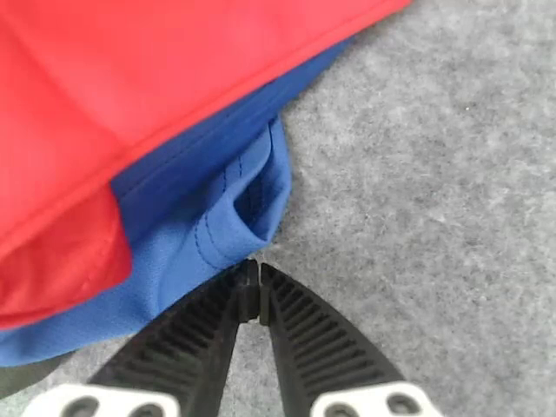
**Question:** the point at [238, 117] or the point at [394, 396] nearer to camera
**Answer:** The point at [394, 396]

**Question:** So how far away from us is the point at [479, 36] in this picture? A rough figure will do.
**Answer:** Approximately 14 cm

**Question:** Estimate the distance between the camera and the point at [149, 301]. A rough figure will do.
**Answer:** Approximately 14 cm

